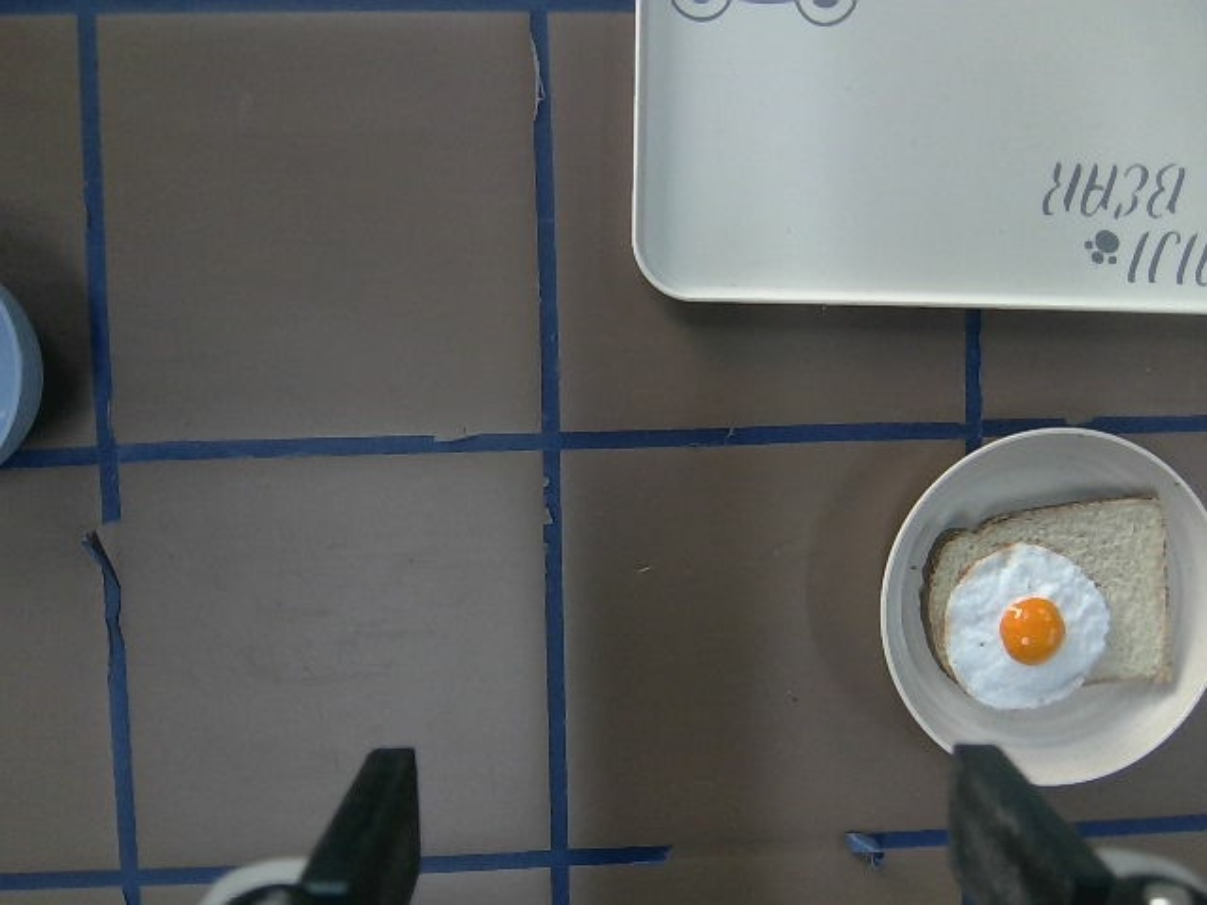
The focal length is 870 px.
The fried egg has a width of 89 mm.
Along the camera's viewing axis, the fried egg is 471 mm out.
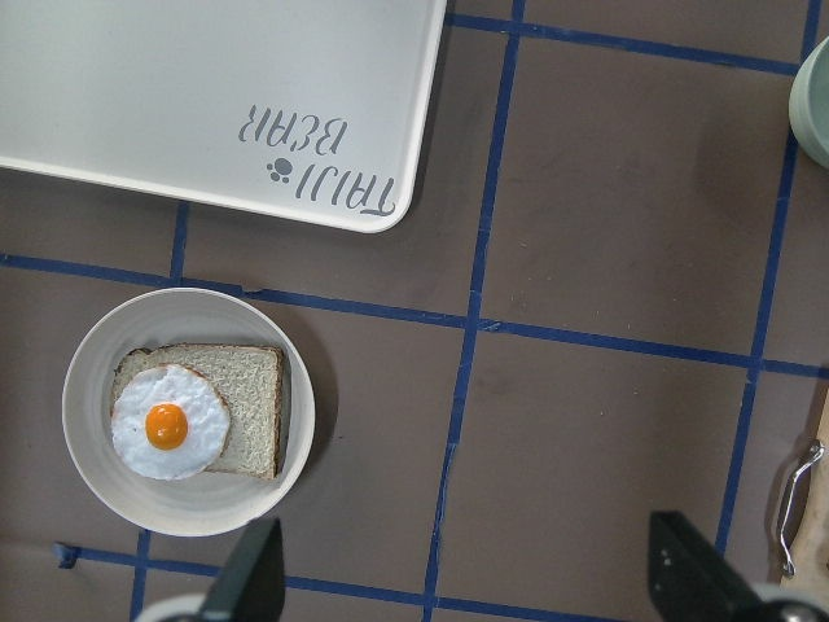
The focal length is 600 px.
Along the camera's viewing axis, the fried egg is 463 mm out.
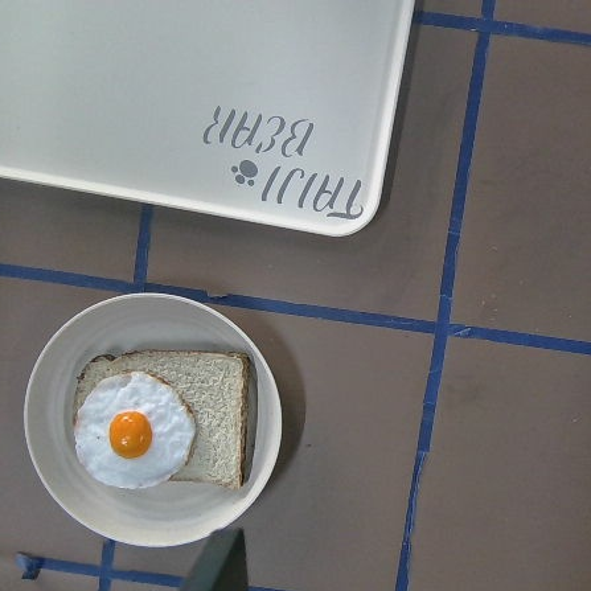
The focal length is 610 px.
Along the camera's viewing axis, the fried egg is 464 mm out.
